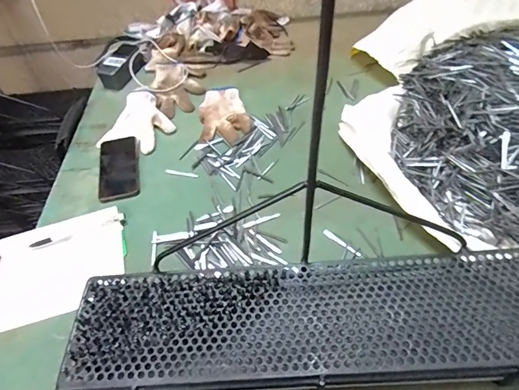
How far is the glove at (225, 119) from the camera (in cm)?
81.5
